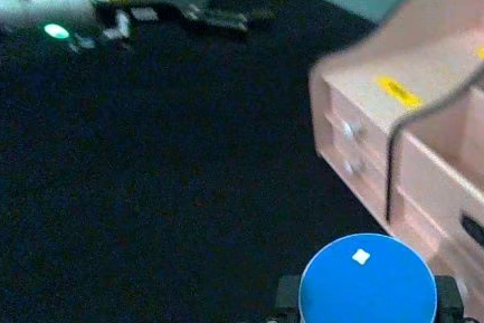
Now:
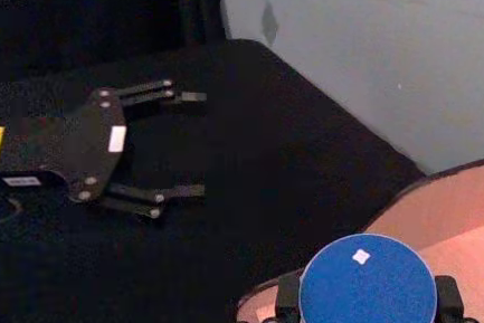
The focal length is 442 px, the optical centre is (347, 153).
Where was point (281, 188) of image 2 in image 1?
[307, 59]
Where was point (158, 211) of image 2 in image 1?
[244, 27]
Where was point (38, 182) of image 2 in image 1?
[157, 17]
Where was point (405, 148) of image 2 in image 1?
hidden
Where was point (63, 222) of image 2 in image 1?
[144, 90]
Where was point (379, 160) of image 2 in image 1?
hidden
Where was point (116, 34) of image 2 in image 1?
out of view
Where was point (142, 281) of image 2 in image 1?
[218, 114]
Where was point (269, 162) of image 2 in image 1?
[295, 45]
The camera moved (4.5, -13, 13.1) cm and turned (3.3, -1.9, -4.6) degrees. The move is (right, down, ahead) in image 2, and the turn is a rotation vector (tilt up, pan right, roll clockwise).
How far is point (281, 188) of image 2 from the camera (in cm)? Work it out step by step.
In image 1: (307, 59)
Lens distortion: small
With the camera's turn undone = (307, 59) rotated by (-3.3, 1.9, 4.6) degrees = (329, 83)
Shift in y = 83 - 188 = -105 px
Pixels from centre = 83 - 153 = -70 px
Depth = (focal length × move down - pixels from centre × move ahead) / shift = (442 × (-13) - (-70) × 13.1) / (-105) = (-5746 - (-917)) / (-105) = -4829 / (-105) = 46.0 cm
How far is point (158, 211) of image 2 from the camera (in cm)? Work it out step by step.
In image 1: (244, 27)
Lens distortion: small
With the camera's turn undone = (244, 27) rotated by (-3.3, 1.9, 4.6) degrees = (270, 48)
Shift in y = 48 - 211 = -163 px
Pixels from centre = 48 - 153 = -105 px
Depth = (focal length × move down - pixels from centre × move ahead) / shift = (442 × (-13) - (-105) × 13.1) / (-163) = (-5746 - (-1375.5)) / (-163) = -4370.5 / (-163) = 26.8 cm
